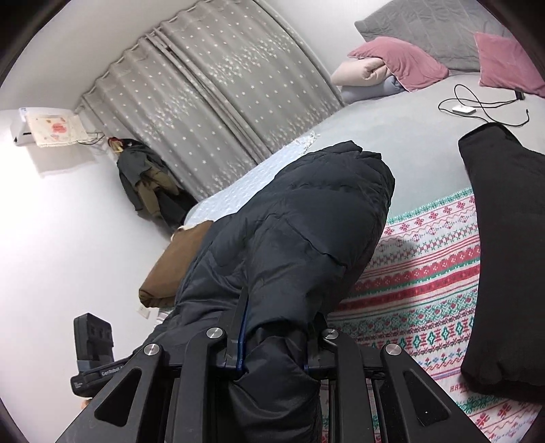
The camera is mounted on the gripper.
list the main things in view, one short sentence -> There's a dark puffy garment, a bed with pink pillows, a red and white patterned cloth, a grey curtain, clothes hanging on the wall and a black cable.
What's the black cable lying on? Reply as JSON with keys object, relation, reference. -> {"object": "black cable", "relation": "on", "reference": "bed"}
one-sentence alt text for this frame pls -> A tilted wrist-camera view of a bedroom, with a dark puffy garment in front of the gripper and a bed behind it.
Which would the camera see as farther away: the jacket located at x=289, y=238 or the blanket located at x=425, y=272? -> Probably the blanket.
